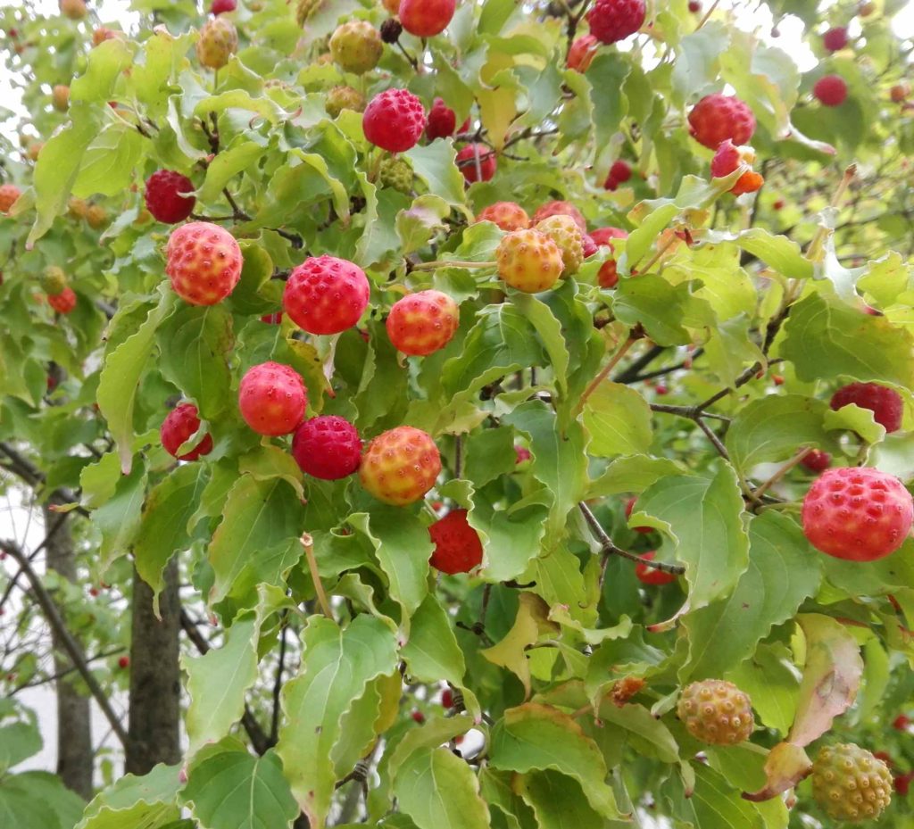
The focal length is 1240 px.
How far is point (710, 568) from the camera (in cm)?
29.5
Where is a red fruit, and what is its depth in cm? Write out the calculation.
Position in the image: (326, 294)
Endpoints: (282, 304), (368, 286)
Apparent size = sqrt((368 - 282)^2 + (304 - 286)^2) = 88 px
Real size ≈ 2.2 cm
Depth = focal length * real size / apparent size = 1240 * 2.2 / 88 = 31.0 cm
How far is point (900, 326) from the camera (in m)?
0.32
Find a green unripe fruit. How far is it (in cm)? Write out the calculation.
Position in the image: (851, 783)
Endpoints: (816, 758), (884, 808)
Apparent size = sqrt((884 - 816)^2 + (808 - 758)^2) = 84 px
Real size ≈ 2.2 cm
Depth = focal length * real size / apparent size = 1240 * 2.2 / 84 = 32.5 cm
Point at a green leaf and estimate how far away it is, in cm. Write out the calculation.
Position in the image: (551, 751)
Endpoints: (499, 720), (619, 816)
Apparent size = sqrt((619 - 499)^2 + (816 - 720)^2) = 154 px
Real size ≈ 3.8 cm
Depth = focal length * real size / apparent size = 1240 * 3.8 / 154 = 30.6 cm
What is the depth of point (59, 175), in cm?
34.4
